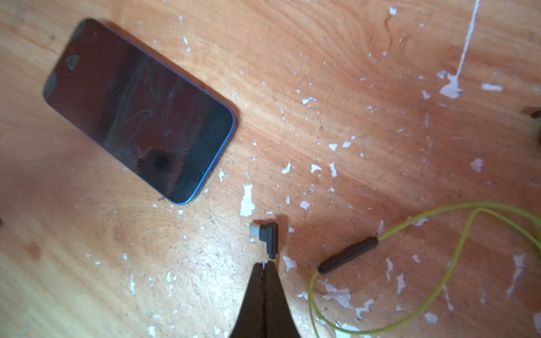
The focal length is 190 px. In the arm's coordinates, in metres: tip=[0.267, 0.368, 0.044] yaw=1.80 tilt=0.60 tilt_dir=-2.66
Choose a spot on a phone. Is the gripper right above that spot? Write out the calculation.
Phone: at (151, 117)
Where the gripper would land: (272, 257)
Gap right in the picture ≈ -0.089 m
Gap up in the picture ≈ 0.085 m
Picture right, in the arm's axes = (cos(yaw), sin(yaw)) = (cos(1.80), sin(1.80)) = (-0.227, 0.974)
Picture up, in the arm's axes = (-sin(yaw), cos(yaw)) = (-0.974, -0.227)
Move = gap right · picture right + gap up · picture up = -0.089 · (-0.227, 0.974) + 0.085 · (-0.974, -0.227) = (-0.063, -0.106) m
Goal = tip + move = (0.267, 0.368) + (-0.063, -0.106) = (0.204, 0.262) m
Length of the move = √((-0.063)² + (-0.106)²) = 0.123 m
Lined up (within 0.02 m)? 0.123 ≥ 0.02, so no
